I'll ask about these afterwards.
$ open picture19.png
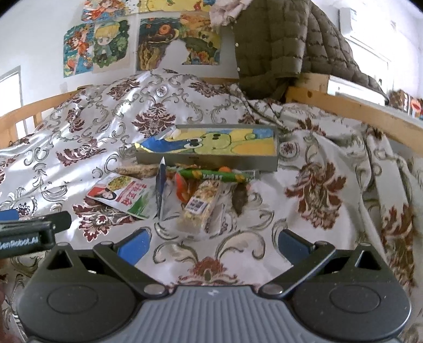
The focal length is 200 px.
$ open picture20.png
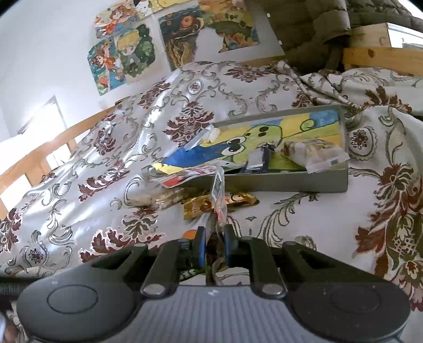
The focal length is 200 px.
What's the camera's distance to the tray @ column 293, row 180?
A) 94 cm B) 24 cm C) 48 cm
B

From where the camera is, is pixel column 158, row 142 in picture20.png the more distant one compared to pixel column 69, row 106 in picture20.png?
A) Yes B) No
B

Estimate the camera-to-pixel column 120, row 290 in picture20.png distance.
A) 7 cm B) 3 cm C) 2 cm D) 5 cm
D

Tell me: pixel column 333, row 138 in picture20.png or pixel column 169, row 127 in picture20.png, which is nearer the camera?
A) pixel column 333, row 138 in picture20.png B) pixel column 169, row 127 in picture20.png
A

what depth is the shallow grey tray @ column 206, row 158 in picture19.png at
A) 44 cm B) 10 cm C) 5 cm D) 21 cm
A

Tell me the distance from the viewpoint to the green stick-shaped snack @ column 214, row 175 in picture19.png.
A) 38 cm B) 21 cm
A

